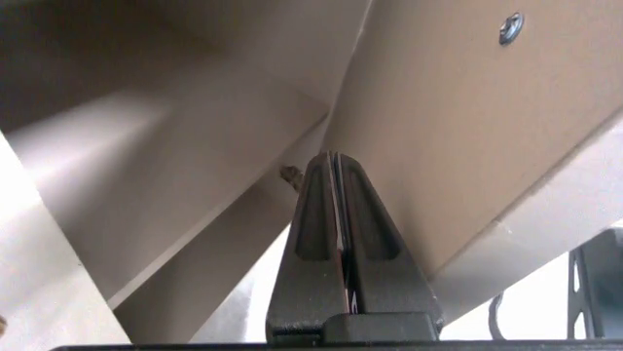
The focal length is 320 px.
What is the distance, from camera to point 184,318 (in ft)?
1.593

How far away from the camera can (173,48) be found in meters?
0.472

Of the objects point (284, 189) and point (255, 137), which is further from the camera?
point (284, 189)

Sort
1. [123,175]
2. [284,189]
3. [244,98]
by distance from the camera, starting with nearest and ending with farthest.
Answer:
[123,175] < [244,98] < [284,189]

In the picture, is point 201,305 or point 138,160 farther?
point 201,305

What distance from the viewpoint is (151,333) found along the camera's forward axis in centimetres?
46.0

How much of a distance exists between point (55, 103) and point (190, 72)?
16.1 cm

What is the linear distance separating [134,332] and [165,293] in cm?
6.5

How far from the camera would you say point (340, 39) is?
39.9 cm

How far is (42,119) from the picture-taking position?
0.335m

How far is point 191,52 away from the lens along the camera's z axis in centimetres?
47.4

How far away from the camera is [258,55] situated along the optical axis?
0.467 meters

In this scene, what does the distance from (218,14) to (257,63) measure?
0.087 meters

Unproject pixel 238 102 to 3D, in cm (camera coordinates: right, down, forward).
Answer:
(-9.6, -10.1, 42.3)

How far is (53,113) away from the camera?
1.126 ft

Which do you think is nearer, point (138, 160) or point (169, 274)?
point (138, 160)

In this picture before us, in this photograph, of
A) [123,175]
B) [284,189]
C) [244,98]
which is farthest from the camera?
[284,189]

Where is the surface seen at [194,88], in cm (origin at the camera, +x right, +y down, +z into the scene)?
(-15.5, -12.0, 42.2)

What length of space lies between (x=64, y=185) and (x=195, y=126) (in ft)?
0.468

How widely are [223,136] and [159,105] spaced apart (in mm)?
91

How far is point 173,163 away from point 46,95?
0.178 m

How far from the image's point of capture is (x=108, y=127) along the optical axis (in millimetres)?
348

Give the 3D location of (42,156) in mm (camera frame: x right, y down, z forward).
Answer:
(-258, -21, 303)
